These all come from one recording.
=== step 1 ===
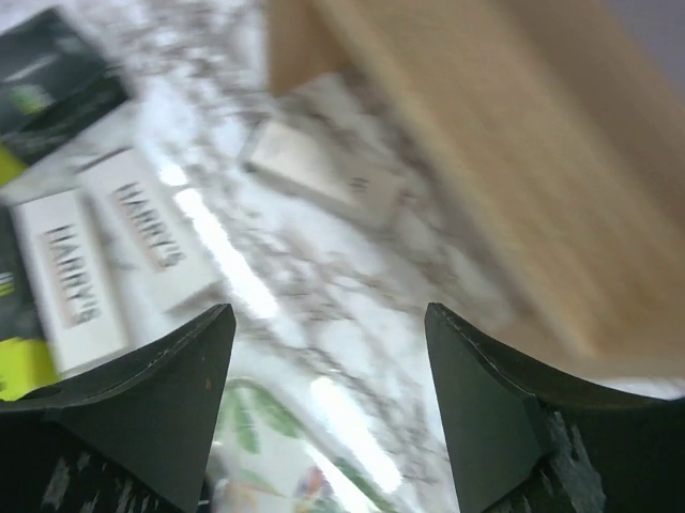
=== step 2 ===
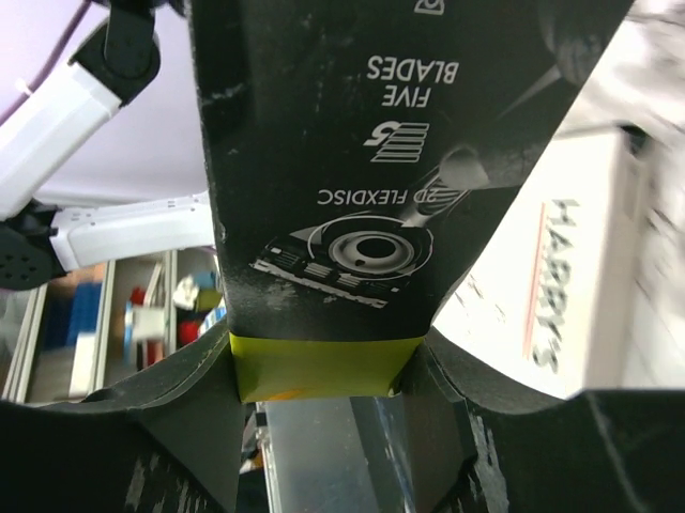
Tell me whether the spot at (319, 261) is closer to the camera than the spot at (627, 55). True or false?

true

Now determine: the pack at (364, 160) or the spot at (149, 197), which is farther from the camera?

the spot at (149, 197)

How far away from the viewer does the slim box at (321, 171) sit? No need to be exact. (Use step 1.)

45cm

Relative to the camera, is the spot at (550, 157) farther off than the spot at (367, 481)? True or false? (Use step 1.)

false

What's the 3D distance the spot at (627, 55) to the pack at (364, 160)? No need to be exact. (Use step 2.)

25cm

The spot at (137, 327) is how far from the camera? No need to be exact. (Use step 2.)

199cm

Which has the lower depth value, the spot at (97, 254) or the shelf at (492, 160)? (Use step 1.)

the shelf at (492, 160)

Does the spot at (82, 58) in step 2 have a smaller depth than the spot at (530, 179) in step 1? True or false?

false

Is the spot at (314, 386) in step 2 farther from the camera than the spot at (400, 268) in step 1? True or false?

false

